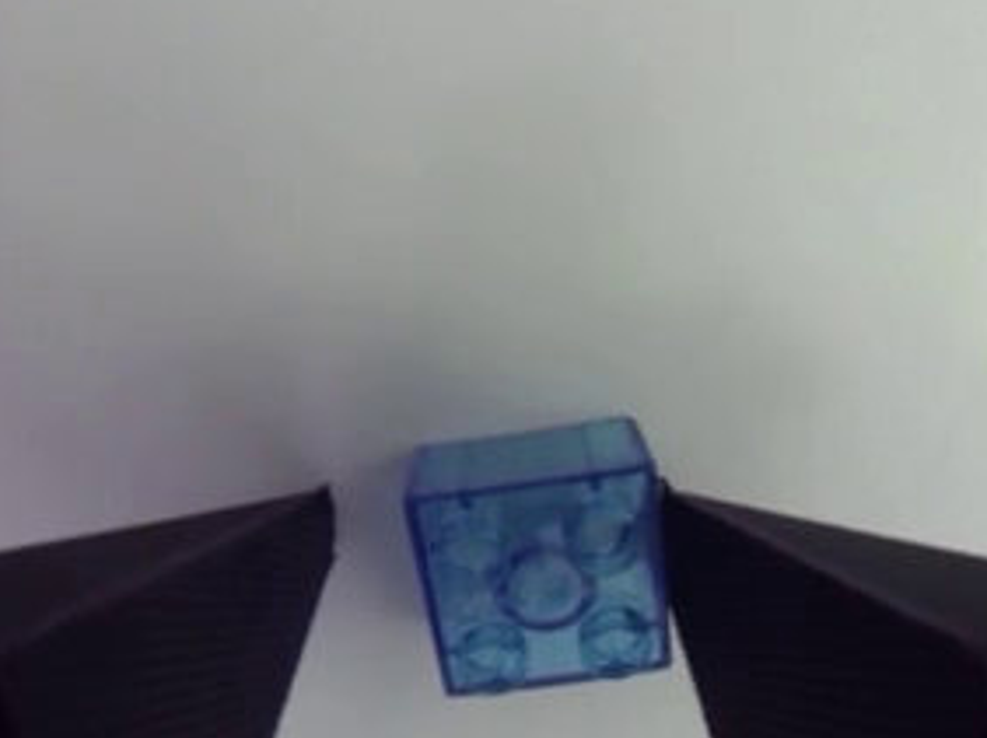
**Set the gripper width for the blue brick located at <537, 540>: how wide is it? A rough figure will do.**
approximately 3 cm

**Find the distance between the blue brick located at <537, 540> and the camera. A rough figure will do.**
approximately 10 cm

